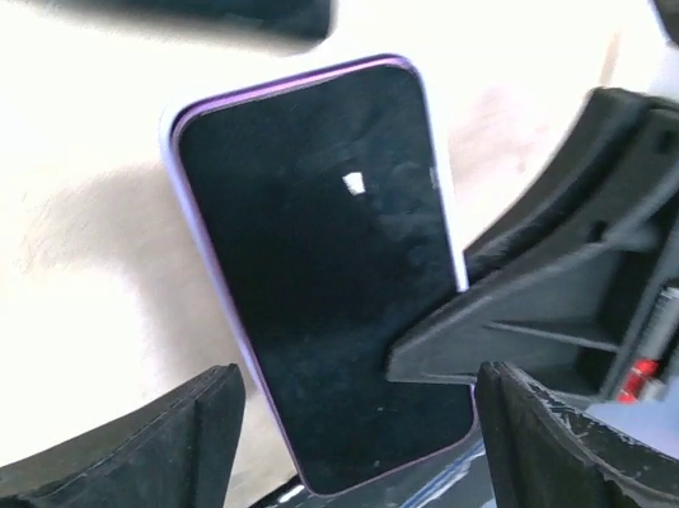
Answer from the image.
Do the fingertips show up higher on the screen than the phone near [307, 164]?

No

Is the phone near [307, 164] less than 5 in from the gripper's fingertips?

Yes

